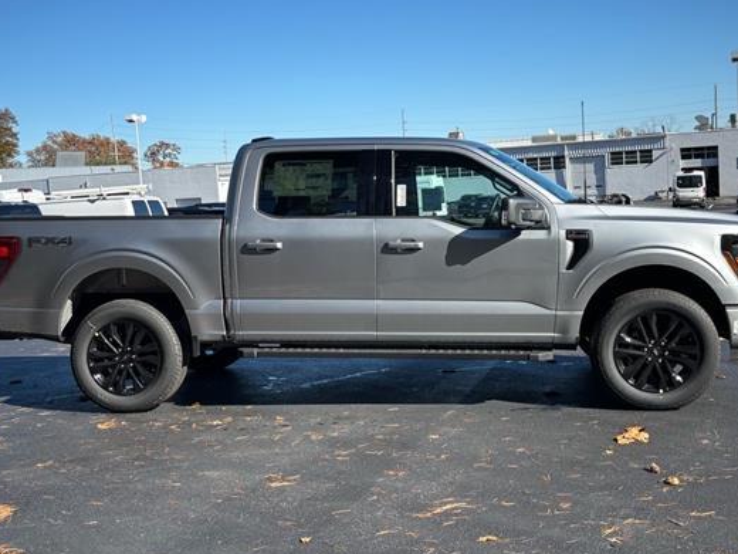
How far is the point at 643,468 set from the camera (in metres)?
4.69

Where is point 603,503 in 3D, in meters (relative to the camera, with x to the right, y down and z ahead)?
(1.22, 1.18, 4.22)

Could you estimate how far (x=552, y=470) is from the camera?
4728 millimetres

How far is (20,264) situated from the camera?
6463 millimetres

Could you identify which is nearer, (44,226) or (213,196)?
(44,226)

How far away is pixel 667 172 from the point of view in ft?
202

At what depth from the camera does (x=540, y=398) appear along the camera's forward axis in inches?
249

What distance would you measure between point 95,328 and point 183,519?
101 inches

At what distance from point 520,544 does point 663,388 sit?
8.25 feet

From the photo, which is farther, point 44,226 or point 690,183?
point 690,183

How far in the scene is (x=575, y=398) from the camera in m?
6.29

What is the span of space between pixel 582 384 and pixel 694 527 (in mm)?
2894

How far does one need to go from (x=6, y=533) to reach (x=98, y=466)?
1008 millimetres

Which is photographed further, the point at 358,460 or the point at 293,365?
the point at 293,365

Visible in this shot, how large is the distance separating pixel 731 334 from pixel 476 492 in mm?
2474

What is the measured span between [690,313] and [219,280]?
3.46 m

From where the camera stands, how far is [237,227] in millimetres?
6149

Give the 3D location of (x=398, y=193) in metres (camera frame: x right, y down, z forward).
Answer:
(0.22, -0.62, 6.06)

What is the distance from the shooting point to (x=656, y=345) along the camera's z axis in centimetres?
579

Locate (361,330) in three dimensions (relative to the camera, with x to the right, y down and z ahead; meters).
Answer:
(-0.06, 0.40, 6.06)

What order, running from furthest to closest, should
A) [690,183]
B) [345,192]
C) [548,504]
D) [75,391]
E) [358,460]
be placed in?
[690,183]
[75,391]
[345,192]
[358,460]
[548,504]

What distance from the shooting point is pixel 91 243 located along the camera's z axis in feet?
20.7

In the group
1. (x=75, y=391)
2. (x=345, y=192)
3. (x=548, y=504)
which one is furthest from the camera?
(x=75, y=391)
